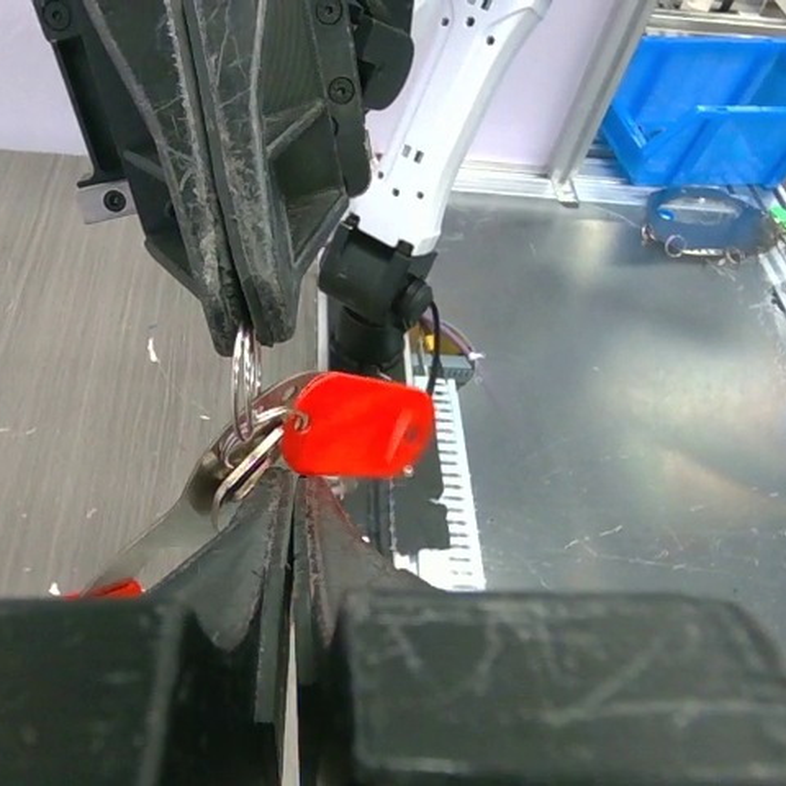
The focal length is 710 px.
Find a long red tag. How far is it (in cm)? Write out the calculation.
Pixel: (356, 429)
Endpoints: (354, 477), (361, 377)
Size in the image = √((361 − 354)² + (477 − 377)²) = 100 px
True size ≈ 2.0 cm
Distance from the camera = focal length × true size ÷ size in the image = 710 × 2.0 ÷ 100 = 14.2 cm
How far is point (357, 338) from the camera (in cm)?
61.5
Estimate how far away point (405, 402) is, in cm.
13.3
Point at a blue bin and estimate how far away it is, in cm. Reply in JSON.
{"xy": [747, 123], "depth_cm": 79.4}
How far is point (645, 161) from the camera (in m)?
0.825
